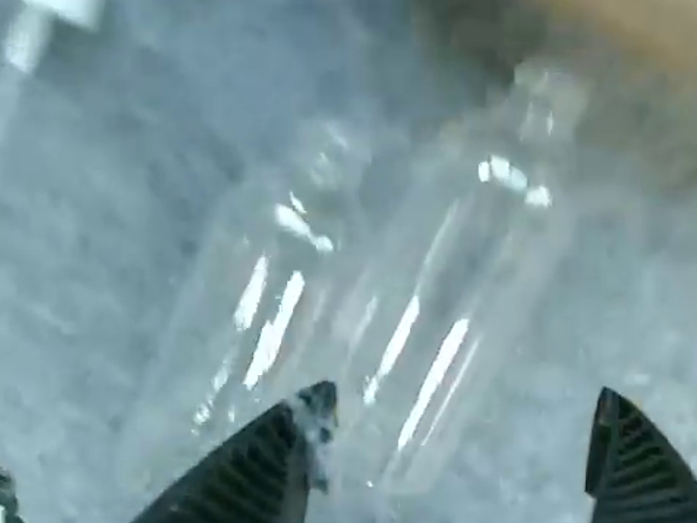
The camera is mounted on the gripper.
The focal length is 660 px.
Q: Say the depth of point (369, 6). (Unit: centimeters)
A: About 18.1 cm.
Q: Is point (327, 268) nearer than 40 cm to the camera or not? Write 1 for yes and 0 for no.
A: 1
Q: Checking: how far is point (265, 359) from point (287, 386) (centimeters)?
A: About 1.1 cm.
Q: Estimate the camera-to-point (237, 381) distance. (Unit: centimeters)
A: About 20.5 cm from the camera.
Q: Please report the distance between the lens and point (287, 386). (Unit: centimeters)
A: The depth is 20.3 cm.
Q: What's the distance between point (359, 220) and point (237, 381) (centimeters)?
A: My estimate is 6.3 cm.
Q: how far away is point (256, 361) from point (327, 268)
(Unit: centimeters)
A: Close to 3.6 cm.
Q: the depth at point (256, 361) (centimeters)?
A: Roughly 20.3 cm from the viewpoint.
